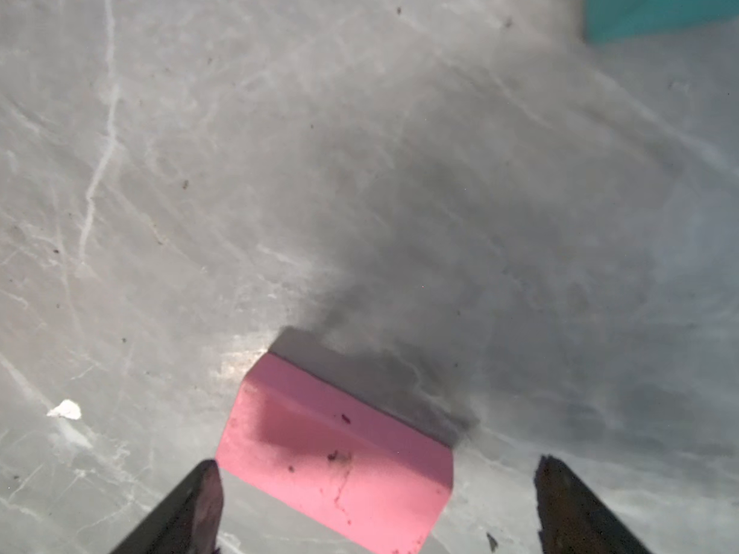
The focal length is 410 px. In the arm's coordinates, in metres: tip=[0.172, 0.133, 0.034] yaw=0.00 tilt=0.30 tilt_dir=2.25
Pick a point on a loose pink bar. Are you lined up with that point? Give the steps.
Loose pink bar: at (334, 457)
Where the gripper would land: (383, 450)
Offset right in the picture ≈ -0.012 m
Offset up in the picture ≈ -0.002 m
Picture right, in the arm's axes = (cos(yaw), sin(yaw)) = (cos(0.00), sin(0.00)) = (1.000, 0.000)
Picture up, in the arm's axes = (-sin(yaw), cos(yaw)) = (0.000, 1.000)
Move = offset right × picture right + offset up × picture up = -0.012 × (1.000, 0.000) + (-0.002) × (0.000, 1.000) = (-0.012, -0.002) m
Goal = tip + move = (0.172, 0.133) + (-0.012, -0.002) = (0.160, 0.131) m
Length of the move = √((-0.012)² + (-0.002)²) = 0.012 m
Lined up (within 0.02 m)? 0.012 < 0.02, so yes
